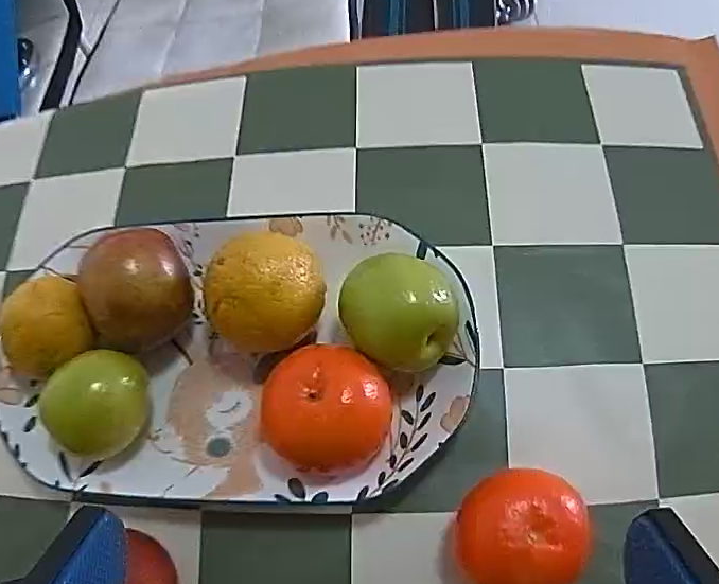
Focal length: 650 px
The distance from the camera to the spot at pixel (472, 100) is 427 millimetres.
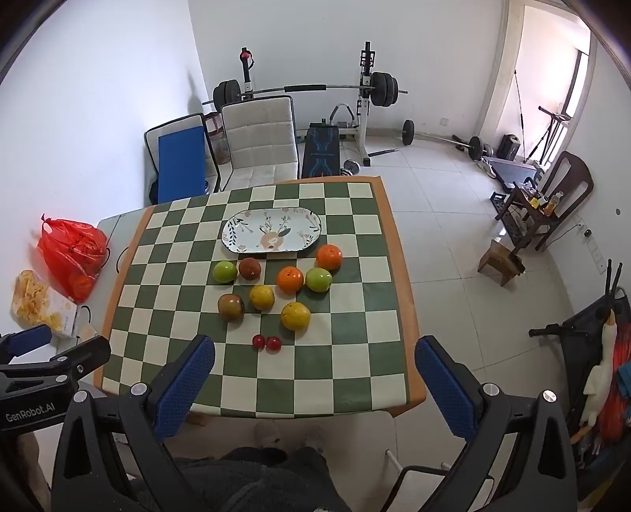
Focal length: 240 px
The distance from the camera to the spot at pixel (284, 366) is 486 millimetres.
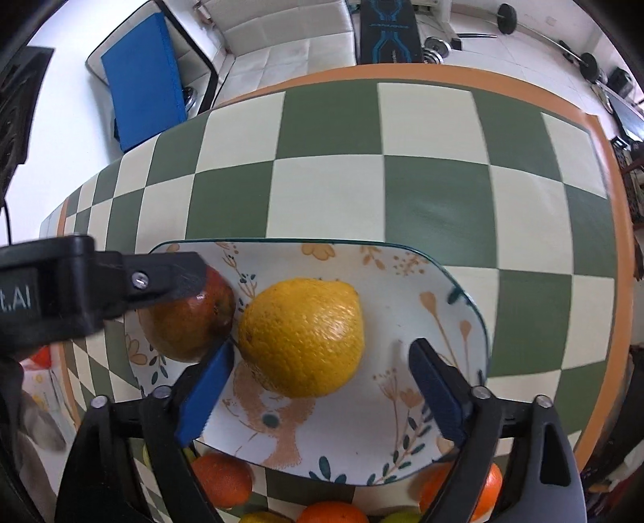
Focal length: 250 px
The distance from the camera to the spot at pixel (493, 122) is 133 millimetres.
